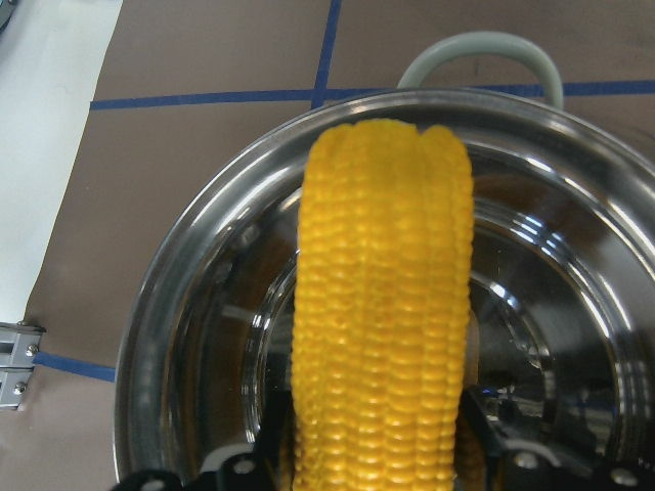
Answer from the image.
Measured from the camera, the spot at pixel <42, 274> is 16.5 inches away.
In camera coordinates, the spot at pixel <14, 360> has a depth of 15.0 inches.
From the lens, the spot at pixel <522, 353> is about 9.9 inches away.
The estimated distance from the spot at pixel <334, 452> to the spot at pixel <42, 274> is 15.1 inches.
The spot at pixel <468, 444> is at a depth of 5.5 inches.
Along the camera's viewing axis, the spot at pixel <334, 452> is 5.3 inches out.
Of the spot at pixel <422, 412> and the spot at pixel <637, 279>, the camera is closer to the spot at pixel <422, 412>.
